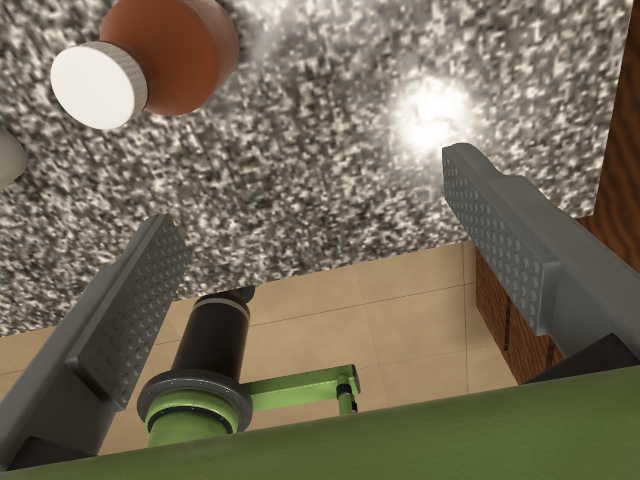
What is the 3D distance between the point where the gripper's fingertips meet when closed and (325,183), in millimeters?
241

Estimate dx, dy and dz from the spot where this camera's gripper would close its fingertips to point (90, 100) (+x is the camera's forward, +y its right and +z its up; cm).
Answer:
(1.5, -9.3, 4.7)

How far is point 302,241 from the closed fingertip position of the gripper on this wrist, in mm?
276

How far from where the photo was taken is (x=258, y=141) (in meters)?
0.356

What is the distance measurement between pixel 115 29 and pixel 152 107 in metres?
0.040

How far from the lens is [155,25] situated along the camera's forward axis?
197 millimetres

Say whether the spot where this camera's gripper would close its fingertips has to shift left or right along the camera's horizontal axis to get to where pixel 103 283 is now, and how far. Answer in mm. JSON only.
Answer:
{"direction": "left", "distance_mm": 59}

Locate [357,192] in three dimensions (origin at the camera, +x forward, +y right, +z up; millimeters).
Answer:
(389, 39, 49)

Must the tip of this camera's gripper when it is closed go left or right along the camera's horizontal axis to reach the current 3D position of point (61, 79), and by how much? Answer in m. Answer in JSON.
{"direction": "left", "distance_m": 0.102}

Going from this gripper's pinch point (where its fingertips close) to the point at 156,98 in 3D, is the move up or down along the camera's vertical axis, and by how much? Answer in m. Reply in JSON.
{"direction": "up", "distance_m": 0.063}

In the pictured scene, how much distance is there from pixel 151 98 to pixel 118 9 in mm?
56

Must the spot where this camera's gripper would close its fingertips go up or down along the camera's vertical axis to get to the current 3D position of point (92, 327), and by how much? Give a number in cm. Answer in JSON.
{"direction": "down", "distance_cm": 3.5}

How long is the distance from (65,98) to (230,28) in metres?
0.162

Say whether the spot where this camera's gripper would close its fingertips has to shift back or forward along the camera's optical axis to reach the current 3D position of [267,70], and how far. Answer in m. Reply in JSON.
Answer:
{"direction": "forward", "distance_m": 0.177}

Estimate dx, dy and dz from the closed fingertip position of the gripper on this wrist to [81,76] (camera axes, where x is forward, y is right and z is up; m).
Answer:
(0.010, -0.094, 0.055)

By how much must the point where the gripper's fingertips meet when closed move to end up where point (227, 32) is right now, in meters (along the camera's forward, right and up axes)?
(0.124, -0.061, 0.135)

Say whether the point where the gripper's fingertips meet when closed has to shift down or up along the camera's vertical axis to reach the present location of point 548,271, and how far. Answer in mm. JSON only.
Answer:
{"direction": "down", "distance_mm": 20}

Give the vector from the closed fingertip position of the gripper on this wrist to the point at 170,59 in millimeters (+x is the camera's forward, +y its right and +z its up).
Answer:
(52, -74, 82)

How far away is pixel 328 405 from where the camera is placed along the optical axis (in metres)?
2.158

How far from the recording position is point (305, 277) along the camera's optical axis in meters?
1.631
